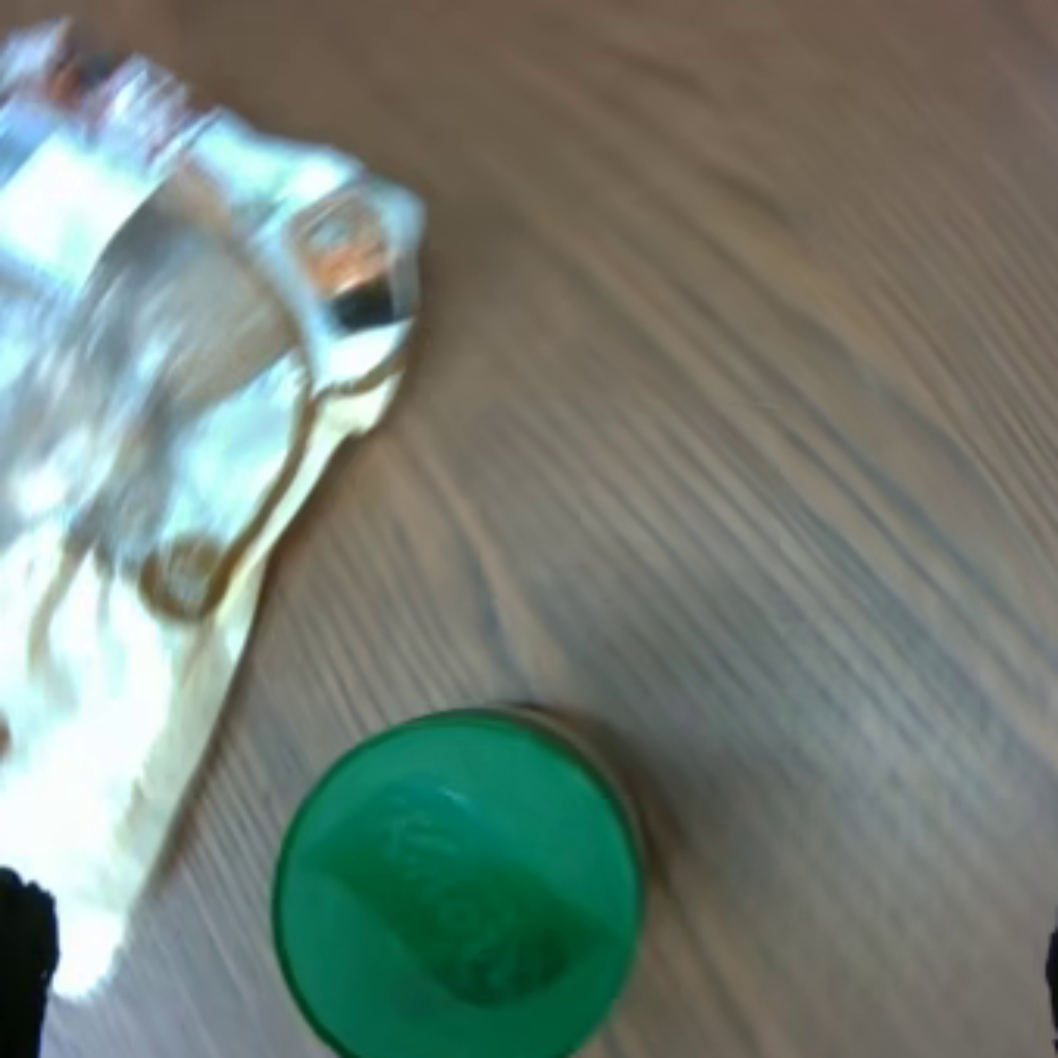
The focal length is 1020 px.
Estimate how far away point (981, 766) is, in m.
0.256
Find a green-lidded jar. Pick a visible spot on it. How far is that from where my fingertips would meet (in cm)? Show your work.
Where the fingertips would meet: at (569, 929), depth ≈ 9.5 cm
Green-lidded jar: at (460, 869), depth ≈ 17.5 cm
Ahead = object depth − fingertip depth = 17.5 − 9.5 = 8.0 cm
Right of the fingertips ≈ -1.9 cm
Down from the fingertips ≈ 1.9 cm
Straight-line distance = √(ahead² + right² + down²) = √(8.0² + (-1.9)² + 1.9²) = 8.4 cm
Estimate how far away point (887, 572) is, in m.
0.264
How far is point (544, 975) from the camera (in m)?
0.172
